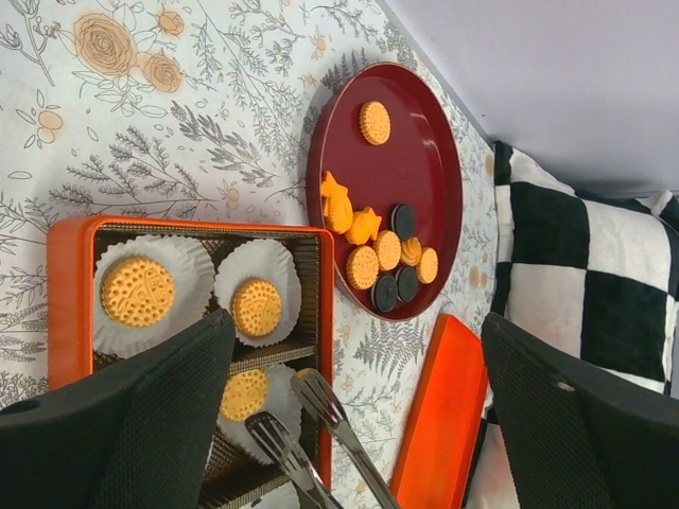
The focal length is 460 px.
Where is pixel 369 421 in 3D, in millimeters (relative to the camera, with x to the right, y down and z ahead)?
(37, 201, 544)

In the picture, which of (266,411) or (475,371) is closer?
(266,411)

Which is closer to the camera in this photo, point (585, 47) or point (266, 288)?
point (266, 288)

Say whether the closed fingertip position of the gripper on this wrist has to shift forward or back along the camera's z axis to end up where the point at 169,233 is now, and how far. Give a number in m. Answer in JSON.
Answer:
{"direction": "forward", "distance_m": 0.167}

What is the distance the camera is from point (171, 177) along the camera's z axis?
0.35m

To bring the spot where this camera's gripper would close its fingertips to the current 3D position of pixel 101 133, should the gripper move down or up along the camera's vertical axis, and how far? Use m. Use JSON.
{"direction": "up", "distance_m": 0.101}

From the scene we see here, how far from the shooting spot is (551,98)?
2.210 feet

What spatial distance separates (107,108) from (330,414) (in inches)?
11.18

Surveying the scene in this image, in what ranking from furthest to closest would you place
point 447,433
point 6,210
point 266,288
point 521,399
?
point 447,433 → point 266,288 → point 6,210 → point 521,399

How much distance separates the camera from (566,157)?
838mm

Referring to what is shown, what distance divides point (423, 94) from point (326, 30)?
16.0 cm

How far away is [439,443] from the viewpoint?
0.67 metres

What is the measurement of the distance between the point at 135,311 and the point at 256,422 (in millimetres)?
141

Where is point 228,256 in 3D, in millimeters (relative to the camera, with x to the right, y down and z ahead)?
(-87, 1, 367)

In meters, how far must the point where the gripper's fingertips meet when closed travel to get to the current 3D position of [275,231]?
0.22

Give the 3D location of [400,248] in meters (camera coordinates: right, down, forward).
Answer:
(0.075, -0.007, 0.556)

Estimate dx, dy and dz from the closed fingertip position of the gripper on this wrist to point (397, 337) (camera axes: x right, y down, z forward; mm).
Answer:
(69, 87, 435)

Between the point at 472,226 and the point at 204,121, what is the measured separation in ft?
1.65

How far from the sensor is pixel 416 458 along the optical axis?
2.046 ft

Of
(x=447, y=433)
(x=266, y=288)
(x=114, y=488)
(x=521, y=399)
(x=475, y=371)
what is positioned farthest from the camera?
(x=475, y=371)

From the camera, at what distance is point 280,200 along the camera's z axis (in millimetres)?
432

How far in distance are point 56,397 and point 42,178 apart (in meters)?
0.25

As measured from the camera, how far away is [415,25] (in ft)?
1.92

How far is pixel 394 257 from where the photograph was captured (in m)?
0.55

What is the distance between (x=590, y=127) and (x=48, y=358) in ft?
2.57

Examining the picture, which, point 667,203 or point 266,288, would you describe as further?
point 667,203

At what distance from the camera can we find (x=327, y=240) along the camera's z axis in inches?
15.68
